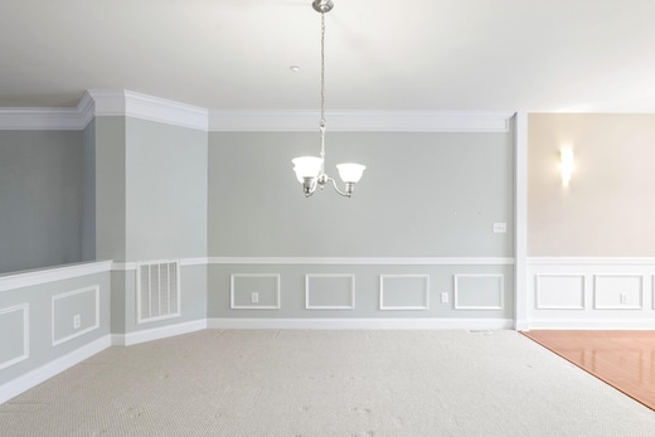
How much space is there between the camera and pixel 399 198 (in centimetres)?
427

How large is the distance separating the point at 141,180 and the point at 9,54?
4.54 feet

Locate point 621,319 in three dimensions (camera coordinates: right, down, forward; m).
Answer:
(3.48, 1.19, 4.16)

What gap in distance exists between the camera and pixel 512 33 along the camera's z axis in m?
2.49

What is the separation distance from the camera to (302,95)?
3726 mm

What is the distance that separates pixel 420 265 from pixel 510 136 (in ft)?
6.13

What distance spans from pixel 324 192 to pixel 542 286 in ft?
9.29

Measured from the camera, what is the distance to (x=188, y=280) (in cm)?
411

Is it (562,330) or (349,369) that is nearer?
(349,369)

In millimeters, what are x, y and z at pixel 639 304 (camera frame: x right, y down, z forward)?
(3692, 1017, 4167)

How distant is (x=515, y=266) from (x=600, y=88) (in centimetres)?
201

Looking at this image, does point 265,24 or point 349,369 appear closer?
point 265,24

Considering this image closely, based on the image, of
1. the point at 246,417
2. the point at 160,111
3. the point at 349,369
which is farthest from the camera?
the point at 160,111

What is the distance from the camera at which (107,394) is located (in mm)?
2614

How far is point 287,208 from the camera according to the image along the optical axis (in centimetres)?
428

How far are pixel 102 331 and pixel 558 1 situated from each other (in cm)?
457

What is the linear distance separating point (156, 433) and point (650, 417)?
3095mm

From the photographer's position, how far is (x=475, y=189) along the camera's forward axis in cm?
426

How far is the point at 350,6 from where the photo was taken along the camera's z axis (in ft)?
7.29

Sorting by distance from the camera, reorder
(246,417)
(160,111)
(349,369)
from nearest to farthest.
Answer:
1. (246,417)
2. (349,369)
3. (160,111)

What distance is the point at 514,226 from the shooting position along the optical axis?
421 cm

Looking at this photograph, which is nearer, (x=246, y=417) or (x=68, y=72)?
(x=246, y=417)

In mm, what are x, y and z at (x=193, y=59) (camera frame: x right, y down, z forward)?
(-1076, -1273, 2949)
